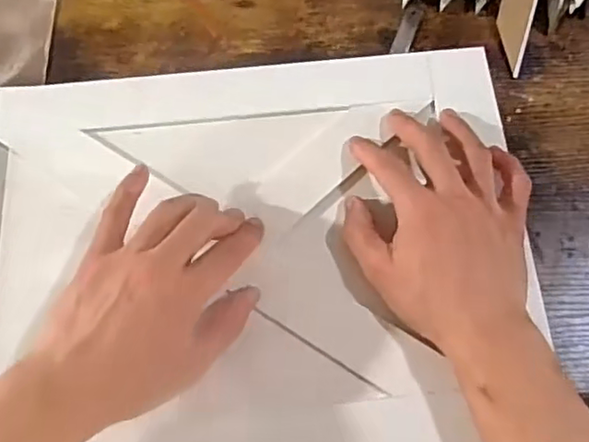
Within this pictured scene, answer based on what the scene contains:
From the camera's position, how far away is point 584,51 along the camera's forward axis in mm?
605

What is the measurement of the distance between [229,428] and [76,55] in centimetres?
42.8

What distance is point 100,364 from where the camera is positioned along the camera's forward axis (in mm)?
334

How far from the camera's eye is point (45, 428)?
0.32 m

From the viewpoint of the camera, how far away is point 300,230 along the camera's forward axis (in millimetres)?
430

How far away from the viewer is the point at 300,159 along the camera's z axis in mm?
443

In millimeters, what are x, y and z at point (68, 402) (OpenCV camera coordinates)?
(-115, 91, 325)

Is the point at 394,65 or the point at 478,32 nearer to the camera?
the point at 394,65

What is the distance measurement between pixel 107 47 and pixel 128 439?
420 millimetres

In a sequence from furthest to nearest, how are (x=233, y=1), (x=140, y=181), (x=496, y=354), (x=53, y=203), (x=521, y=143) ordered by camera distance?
(x=233, y=1)
(x=521, y=143)
(x=53, y=203)
(x=140, y=181)
(x=496, y=354)

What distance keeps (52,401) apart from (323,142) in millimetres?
241

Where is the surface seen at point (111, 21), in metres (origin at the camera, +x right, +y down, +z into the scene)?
(-0.202, -0.221, 0.653)

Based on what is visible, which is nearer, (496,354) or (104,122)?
(496,354)

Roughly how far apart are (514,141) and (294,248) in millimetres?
295

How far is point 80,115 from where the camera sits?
18.10 inches

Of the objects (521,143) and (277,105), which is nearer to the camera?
(277,105)

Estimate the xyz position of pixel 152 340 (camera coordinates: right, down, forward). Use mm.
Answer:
(-79, 65, 350)

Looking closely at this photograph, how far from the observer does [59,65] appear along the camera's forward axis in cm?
63.2

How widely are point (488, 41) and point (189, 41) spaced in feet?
1.05

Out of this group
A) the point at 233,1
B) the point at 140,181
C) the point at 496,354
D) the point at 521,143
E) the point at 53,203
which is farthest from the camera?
the point at 233,1

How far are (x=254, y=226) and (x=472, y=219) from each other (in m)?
0.14

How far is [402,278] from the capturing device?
375mm

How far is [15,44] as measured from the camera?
25.72 inches
